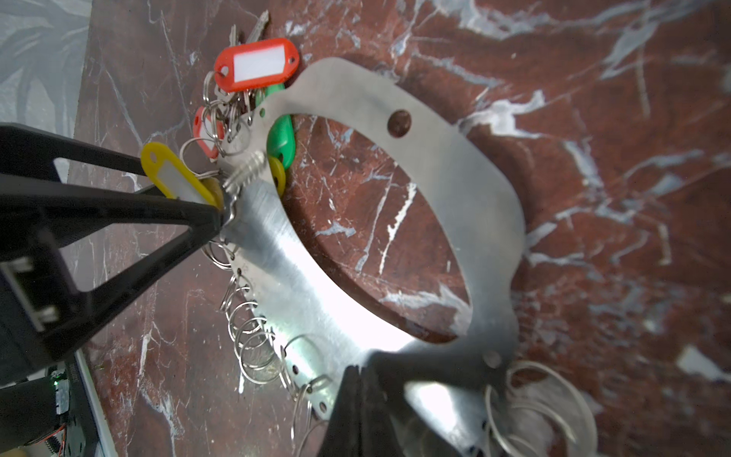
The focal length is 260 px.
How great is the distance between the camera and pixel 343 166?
0.113 meters

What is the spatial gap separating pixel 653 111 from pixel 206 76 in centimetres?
21.8

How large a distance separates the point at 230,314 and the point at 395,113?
0.137 m

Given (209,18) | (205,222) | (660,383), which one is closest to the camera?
(660,383)

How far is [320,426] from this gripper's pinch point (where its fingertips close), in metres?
0.039

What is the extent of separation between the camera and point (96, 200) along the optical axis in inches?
3.78

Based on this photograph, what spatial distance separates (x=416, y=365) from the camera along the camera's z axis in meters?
0.087

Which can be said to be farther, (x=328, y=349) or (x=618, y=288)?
(x=328, y=349)

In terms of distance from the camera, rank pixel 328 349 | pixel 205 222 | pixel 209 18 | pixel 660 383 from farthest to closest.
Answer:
pixel 209 18, pixel 205 222, pixel 328 349, pixel 660 383

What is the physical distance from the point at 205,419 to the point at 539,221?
0.685 feet

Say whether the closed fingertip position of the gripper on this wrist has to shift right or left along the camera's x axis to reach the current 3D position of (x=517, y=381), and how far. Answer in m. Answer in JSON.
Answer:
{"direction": "right", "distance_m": 0.048}

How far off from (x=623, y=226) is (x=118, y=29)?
1.560 ft

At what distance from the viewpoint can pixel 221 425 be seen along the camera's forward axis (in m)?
0.155

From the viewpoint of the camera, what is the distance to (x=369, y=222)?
10.5 cm

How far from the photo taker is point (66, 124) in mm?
458

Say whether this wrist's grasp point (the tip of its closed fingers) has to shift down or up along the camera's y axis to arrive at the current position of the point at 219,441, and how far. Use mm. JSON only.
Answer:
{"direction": "down", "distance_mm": 68}

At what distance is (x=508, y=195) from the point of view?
0.075 m

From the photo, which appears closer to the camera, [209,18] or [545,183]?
[545,183]

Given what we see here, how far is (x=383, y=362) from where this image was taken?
95 millimetres

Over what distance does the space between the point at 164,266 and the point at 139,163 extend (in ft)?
0.293

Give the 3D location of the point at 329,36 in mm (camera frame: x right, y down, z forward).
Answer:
(-12, -85, 121)

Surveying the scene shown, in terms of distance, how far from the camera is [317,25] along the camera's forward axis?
12.6 centimetres

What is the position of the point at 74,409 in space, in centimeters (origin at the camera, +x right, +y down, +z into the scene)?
(-32.5, 19.4, 29.6)

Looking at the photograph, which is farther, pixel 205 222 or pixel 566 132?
pixel 205 222

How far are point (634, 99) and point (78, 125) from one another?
1.992 ft

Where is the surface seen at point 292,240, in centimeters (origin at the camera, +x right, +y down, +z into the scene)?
(-3.0, 0.4, 12.2)

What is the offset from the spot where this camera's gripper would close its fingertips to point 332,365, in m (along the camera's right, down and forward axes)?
(-0.009, 0.002, 0.013)
